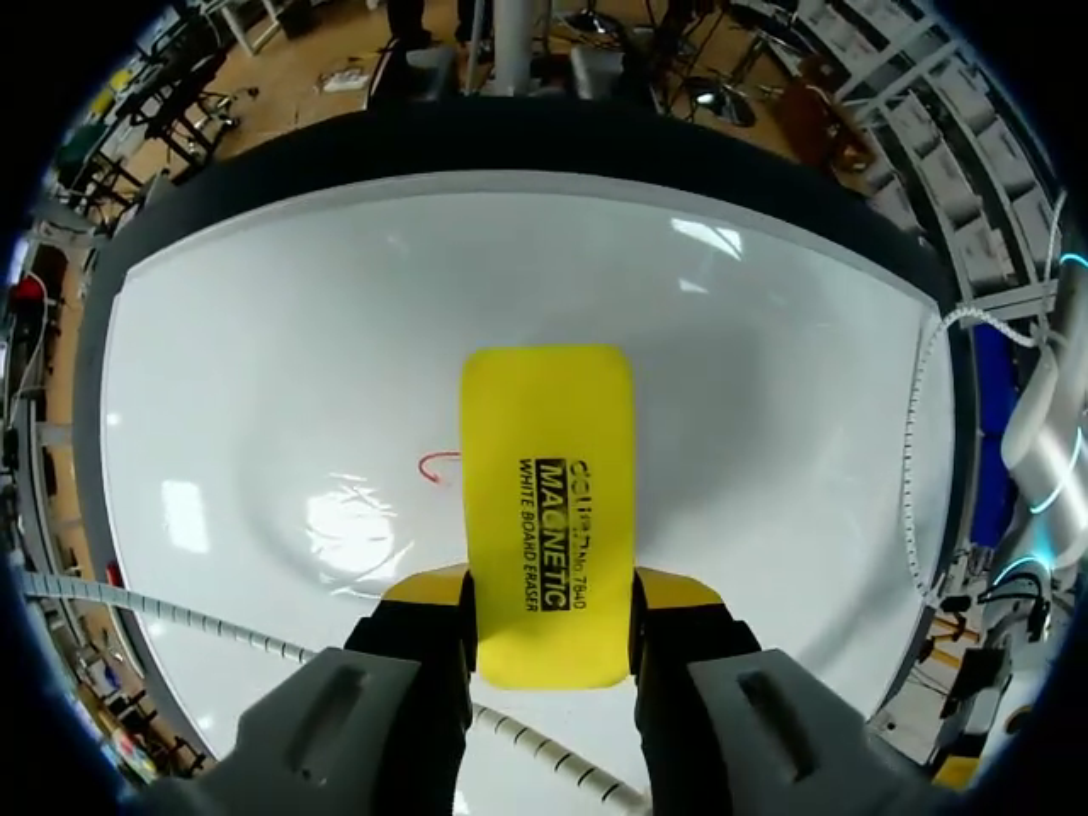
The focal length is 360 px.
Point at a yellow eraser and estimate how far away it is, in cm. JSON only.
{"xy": [546, 408], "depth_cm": 9.0}
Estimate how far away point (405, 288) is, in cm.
15.5
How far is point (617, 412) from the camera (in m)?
0.090
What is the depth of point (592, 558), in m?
0.088
